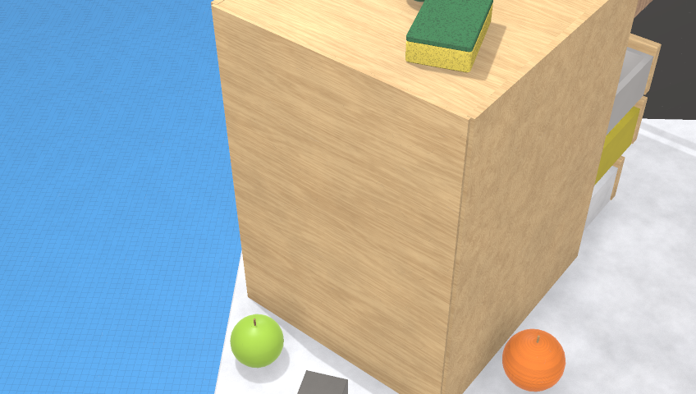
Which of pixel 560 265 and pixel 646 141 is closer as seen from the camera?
pixel 560 265

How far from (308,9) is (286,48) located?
2.15 inches

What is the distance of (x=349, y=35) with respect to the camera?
81.9cm

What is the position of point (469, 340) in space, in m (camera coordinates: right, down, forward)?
(0.131, 0.154, 0.968)

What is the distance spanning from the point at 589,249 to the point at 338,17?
1.784 feet

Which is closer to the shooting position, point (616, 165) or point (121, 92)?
point (616, 165)

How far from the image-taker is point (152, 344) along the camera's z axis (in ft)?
6.24

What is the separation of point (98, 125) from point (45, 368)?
81.6cm

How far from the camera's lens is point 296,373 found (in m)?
1.06

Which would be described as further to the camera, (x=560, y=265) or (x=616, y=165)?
(x=616, y=165)

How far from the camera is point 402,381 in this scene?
3.326 feet

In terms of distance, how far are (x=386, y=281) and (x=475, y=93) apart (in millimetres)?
255

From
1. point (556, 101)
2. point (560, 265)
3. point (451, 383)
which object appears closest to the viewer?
point (556, 101)

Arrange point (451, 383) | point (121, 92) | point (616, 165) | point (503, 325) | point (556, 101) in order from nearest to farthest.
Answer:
1. point (556, 101)
2. point (451, 383)
3. point (503, 325)
4. point (616, 165)
5. point (121, 92)

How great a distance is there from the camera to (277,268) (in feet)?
3.47

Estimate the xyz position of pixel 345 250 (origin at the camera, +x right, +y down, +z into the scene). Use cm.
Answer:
(-0.3, 5.6, 94.4)

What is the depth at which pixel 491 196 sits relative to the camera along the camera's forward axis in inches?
32.76

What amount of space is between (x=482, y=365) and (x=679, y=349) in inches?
9.57

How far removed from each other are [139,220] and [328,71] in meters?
1.47

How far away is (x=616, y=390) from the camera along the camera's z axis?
3.397ft

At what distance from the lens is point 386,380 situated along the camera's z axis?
1036 mm

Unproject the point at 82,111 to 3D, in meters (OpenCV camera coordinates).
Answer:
(-0.739, -0.239, 2.507)

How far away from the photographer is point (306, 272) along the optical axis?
1019 millimetres
